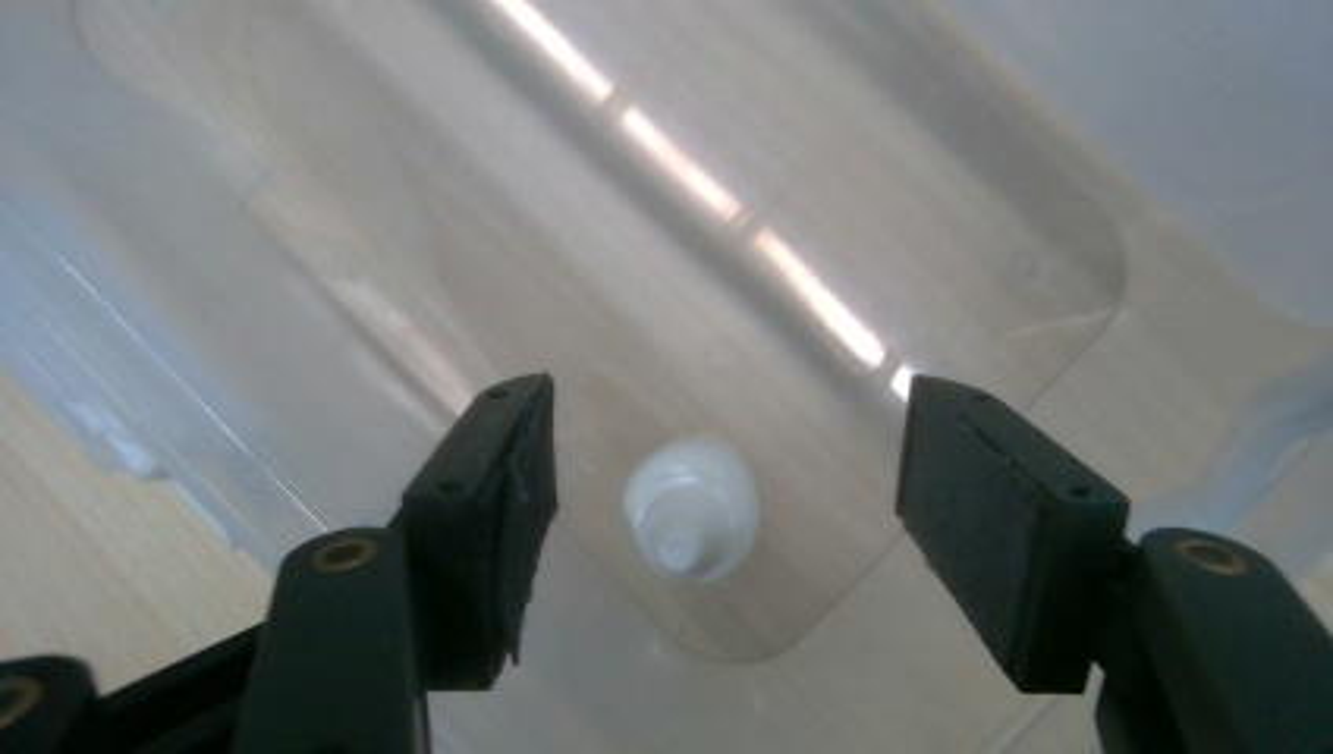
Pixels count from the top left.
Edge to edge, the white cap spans 1.5 in.
